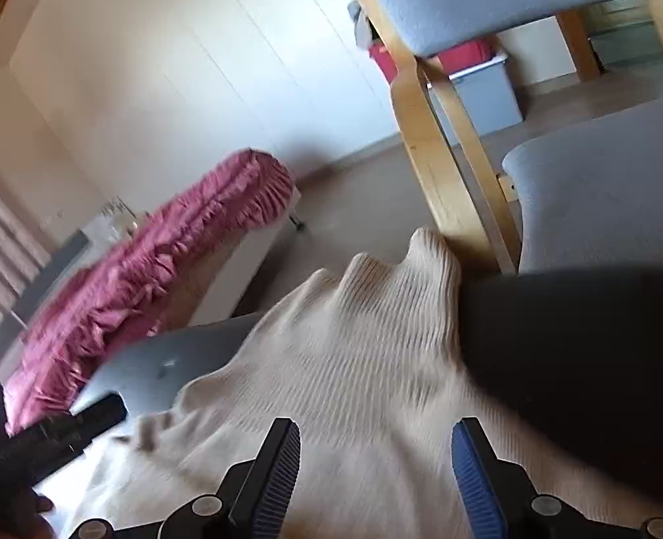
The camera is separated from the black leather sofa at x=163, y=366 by 0.48 meters.
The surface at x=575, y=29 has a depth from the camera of 1.62 meters.
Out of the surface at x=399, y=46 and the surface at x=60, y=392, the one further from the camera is the surface at x=60, y=392.
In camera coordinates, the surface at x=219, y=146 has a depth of 2.79 meters.
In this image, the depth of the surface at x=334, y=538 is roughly 0.15 meters.
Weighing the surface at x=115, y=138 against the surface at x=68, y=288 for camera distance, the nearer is the surface at x=68, y=288.
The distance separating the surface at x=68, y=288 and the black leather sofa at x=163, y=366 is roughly 2.62 meters.
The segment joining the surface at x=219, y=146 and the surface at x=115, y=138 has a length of 1.03 meters.
